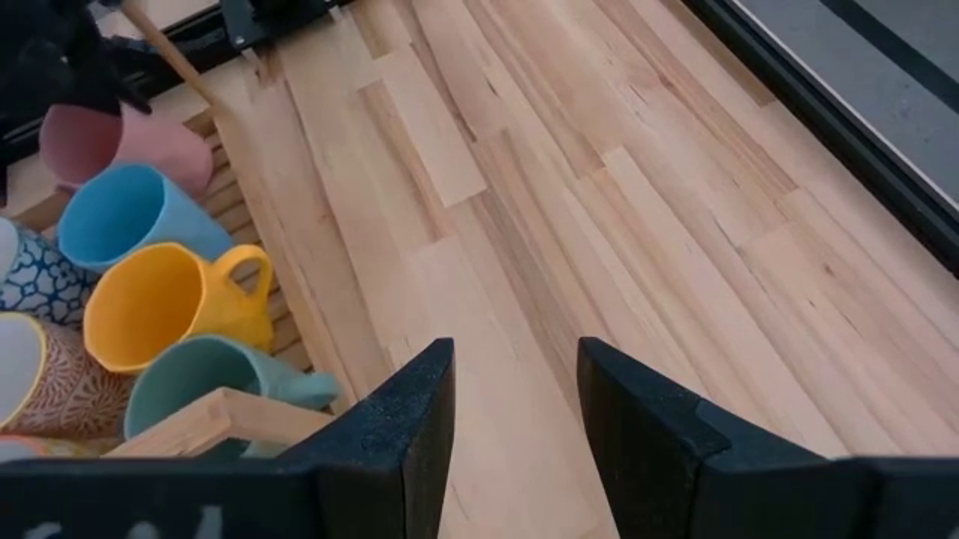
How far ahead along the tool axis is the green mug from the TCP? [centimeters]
17.3 centimetres

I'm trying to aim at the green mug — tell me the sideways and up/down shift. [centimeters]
left by 18.2 centimetres, down by 10.6 centimetres

